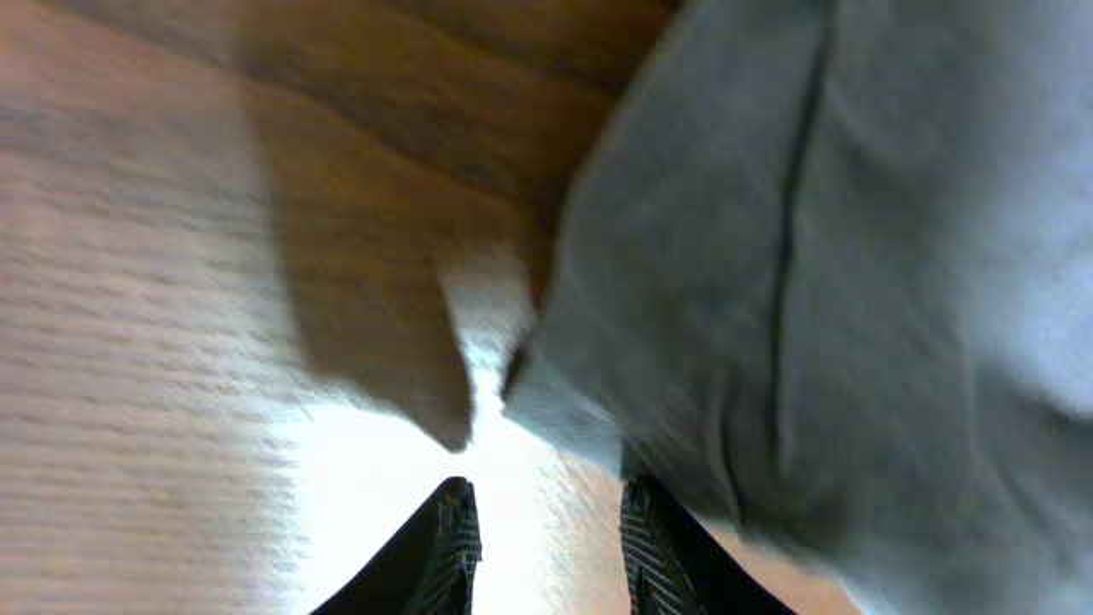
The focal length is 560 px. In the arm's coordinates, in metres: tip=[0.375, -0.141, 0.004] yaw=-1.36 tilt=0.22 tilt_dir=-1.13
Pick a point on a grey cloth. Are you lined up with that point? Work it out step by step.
Grey cloth: pixel (813, 335)
Going straight down, the gripper lands at: (532, 458)
Error right in the image ~ 0.052 m
Error up in the image ~ 0.025 m
Image right, in the arm's axes = (cos(yaw), sin(yaw)) = (cos(-1.36), sin(-1.36)) = (0.209, -0.978)
Image up, in the arm's axes = (-sin(yaw), cos(yaw)) = (0.978, 0.209)
Move = error right * image right + error up * image up = 0.052 * (0.209, -0.978) + 0.025 * (0.978, 0.209) = (0.035, -0.046) m
Goal = tip + move = (0.375, -0.141) + (0.035, -0.046) = (0.410, -0.187) m
Distance to move = sqrt(0.035**2 + (-0.046)**2) = 0.058 m
Lined up (within 0.02 m)? 0.058 >= 0.02, so no
